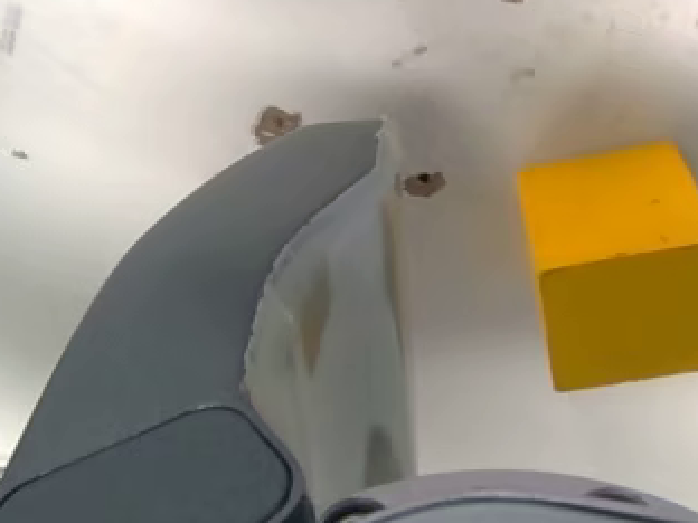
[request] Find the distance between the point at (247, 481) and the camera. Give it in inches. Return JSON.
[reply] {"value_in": 2.8}
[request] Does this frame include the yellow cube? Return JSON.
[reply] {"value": true}
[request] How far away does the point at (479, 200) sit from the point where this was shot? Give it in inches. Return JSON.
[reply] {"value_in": 8.8}
